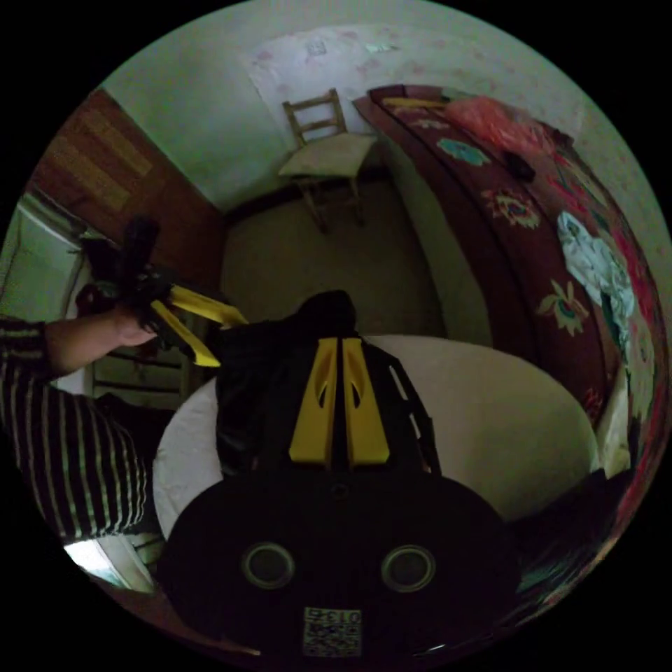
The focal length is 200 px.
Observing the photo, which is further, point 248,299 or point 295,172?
point 248,299

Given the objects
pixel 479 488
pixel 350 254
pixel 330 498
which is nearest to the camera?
pixel 330 498

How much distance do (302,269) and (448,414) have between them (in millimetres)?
1326

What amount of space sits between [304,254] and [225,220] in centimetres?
115.7

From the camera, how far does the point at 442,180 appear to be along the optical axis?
47.9 cm

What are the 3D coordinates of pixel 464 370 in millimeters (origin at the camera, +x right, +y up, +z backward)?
(185, -40, -254)

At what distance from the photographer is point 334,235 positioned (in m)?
1.340

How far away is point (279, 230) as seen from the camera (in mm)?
1488

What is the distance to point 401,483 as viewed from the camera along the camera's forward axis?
0.152 ft

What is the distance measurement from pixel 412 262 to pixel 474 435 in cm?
117.5

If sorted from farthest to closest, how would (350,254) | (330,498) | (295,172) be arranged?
(350,254), (295,172), (330,498)

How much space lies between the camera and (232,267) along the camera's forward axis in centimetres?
151.7

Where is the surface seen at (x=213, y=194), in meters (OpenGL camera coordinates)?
(-1.195, 1.419, -1.339)

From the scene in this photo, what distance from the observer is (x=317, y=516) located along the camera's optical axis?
3.9 cm

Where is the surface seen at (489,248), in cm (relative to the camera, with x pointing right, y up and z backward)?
(39.0, 24.5, -38.6)

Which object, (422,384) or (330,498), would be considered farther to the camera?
(422,384)

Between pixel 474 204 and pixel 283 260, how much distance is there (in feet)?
4.299

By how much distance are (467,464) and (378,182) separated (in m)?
1.987

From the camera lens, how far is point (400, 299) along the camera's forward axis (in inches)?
44.35

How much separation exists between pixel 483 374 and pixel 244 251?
73.62 inches

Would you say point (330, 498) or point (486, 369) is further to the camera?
point (486, 369)

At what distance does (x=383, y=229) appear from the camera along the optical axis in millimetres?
1261

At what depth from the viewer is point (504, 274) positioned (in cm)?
35.8
